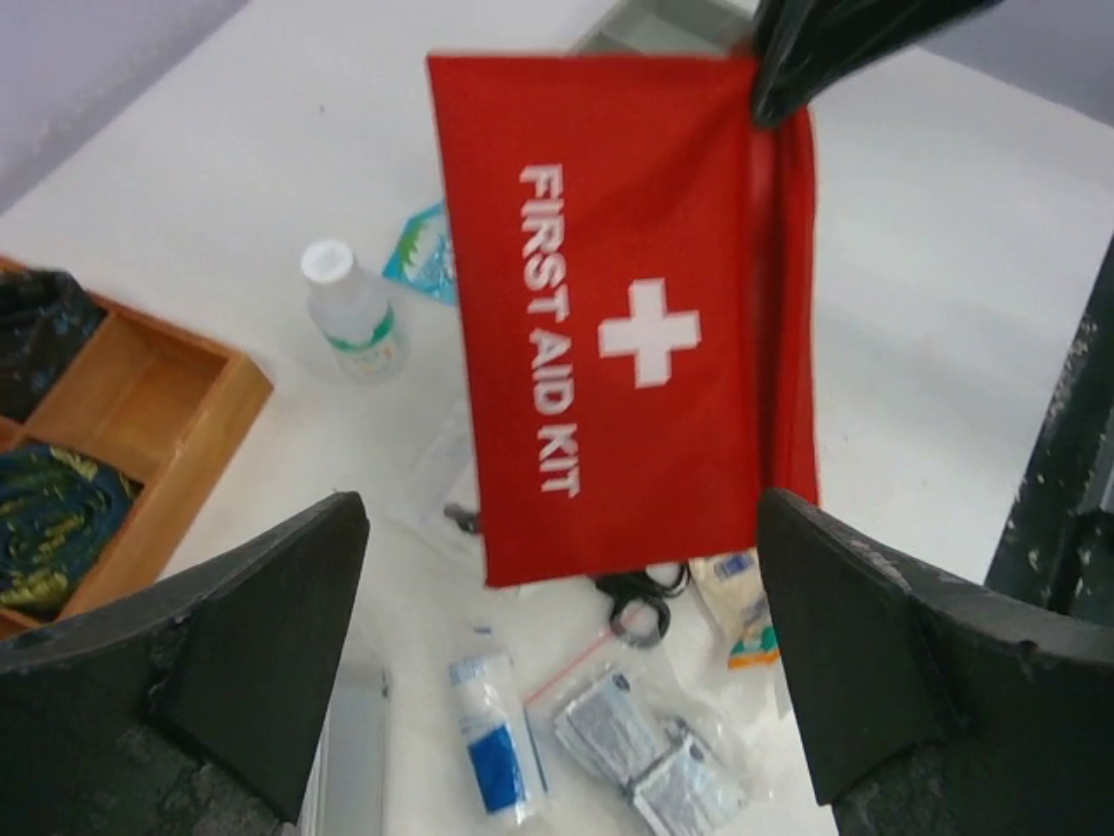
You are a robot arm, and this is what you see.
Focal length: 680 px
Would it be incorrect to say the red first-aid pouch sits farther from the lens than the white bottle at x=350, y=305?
Yes

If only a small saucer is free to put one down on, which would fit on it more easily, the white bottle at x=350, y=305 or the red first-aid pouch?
The white bottle

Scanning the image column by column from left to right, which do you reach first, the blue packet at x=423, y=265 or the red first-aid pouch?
The blue packet

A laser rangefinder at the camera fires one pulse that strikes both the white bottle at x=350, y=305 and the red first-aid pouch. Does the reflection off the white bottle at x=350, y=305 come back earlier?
No

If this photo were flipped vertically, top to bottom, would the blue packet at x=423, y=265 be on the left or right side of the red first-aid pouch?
Left

